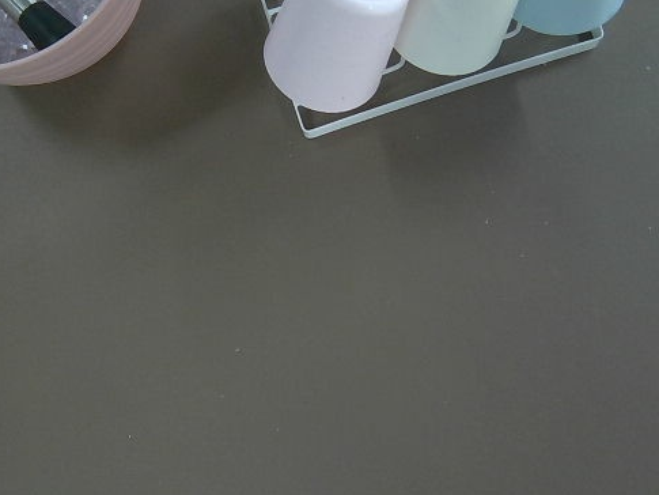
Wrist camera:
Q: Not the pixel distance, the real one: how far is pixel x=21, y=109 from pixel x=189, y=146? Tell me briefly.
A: Just about 0.143 m.
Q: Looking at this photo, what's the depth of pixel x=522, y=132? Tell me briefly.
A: Close to 0.457 m.
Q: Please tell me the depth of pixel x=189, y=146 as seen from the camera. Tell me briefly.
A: 0.474 m from the camera.
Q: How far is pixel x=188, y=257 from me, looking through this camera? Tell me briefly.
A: Roughly 0.460 m.
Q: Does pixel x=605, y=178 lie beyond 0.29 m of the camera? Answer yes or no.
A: yes
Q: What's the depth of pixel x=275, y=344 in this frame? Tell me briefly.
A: Its depth is about 0.446 m.
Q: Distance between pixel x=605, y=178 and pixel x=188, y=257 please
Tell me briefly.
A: roughly 0.302 m
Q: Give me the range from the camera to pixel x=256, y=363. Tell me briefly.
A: About 0.444 m from the camera.
